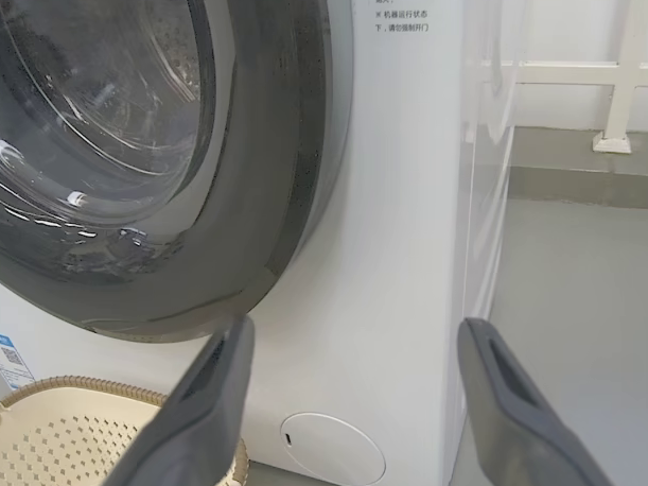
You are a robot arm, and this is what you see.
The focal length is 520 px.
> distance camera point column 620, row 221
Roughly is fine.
about 96 cm
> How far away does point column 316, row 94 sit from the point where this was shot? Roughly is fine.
about 26 cm
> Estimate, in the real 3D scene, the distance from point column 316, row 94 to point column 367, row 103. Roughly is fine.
about 4 cm
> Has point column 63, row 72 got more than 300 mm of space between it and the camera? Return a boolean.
true
